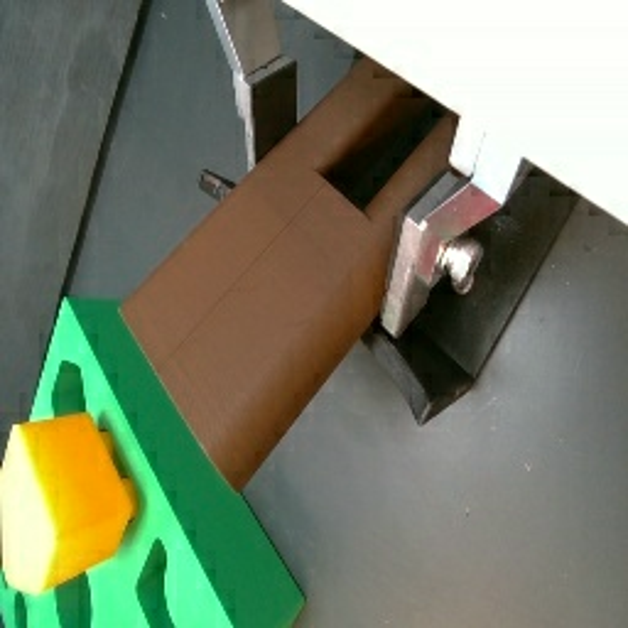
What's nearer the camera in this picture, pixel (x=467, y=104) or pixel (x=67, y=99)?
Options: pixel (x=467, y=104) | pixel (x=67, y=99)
pixel (x=467, y=104)
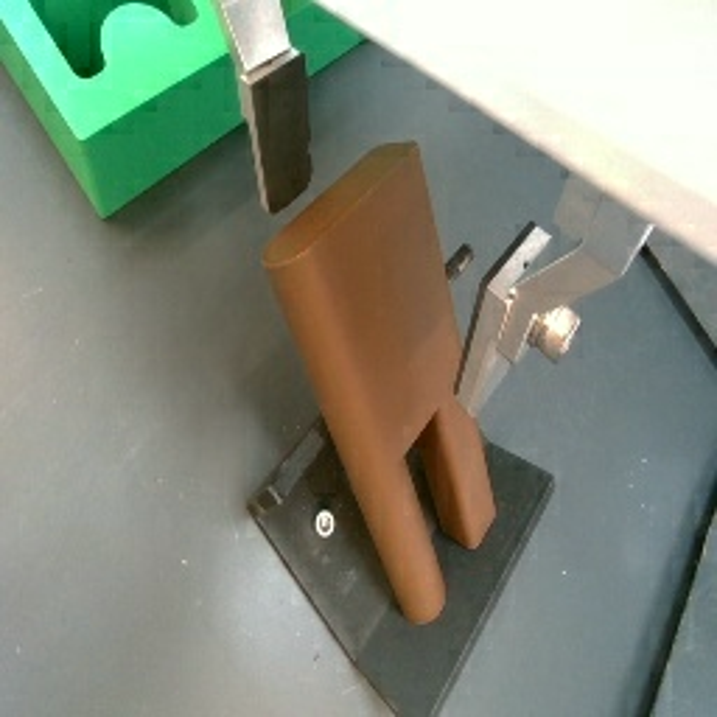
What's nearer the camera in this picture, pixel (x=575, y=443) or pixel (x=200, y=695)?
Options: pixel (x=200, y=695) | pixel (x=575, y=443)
pixel (x=200, y=695)
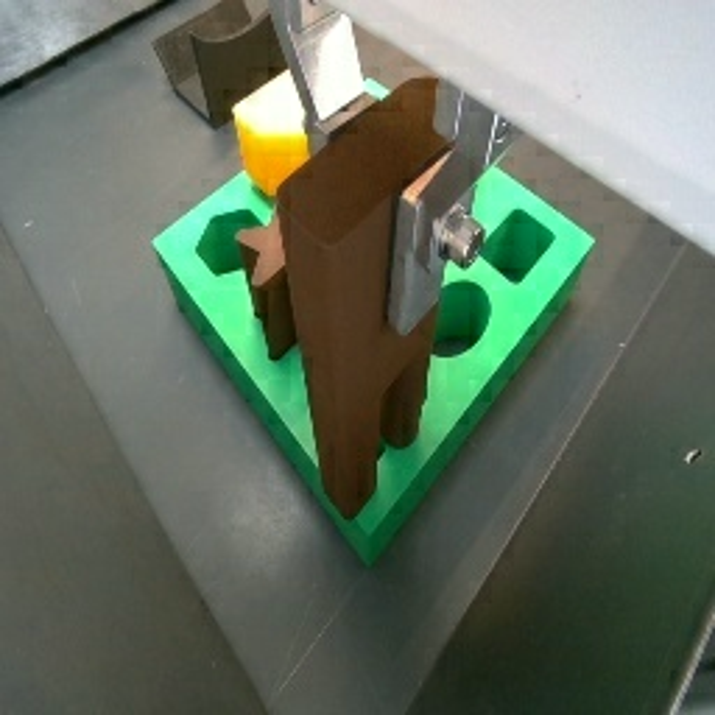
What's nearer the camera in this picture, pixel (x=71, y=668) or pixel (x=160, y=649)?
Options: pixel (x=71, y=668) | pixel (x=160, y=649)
pixel (x=71, y=668)
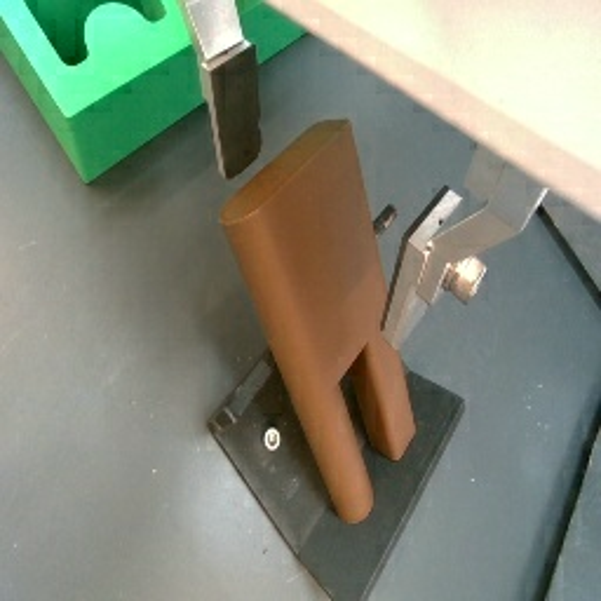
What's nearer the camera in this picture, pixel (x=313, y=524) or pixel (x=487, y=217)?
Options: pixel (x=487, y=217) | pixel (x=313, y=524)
pixel (x=487, y=217)
